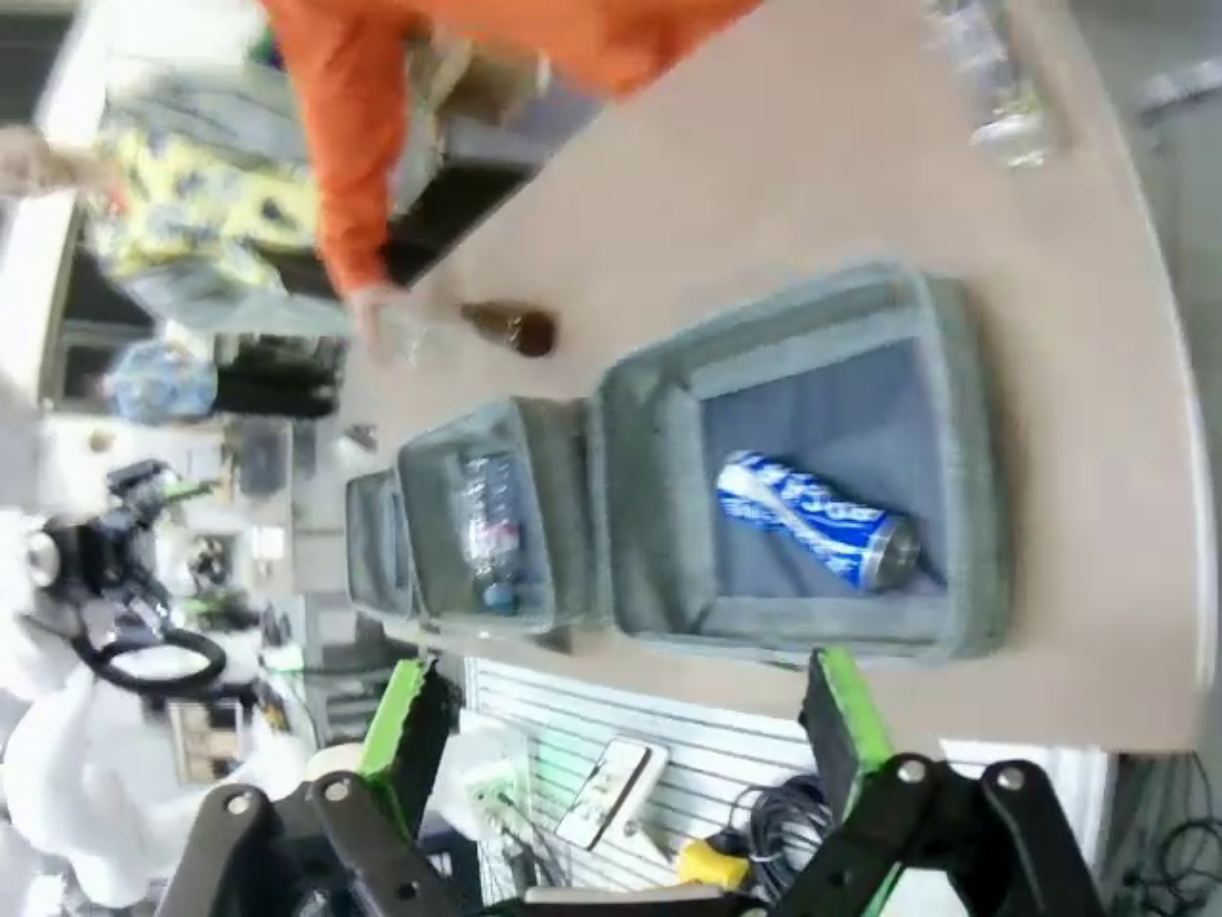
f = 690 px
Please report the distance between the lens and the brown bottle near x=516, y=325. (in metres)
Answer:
approximately 0.72 metres
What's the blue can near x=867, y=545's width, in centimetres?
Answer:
approximately 4 centimetres
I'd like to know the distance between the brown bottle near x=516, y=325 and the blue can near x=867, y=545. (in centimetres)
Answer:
approximately 46 centimetres
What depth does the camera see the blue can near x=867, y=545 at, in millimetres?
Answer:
approximately 390 millimetres
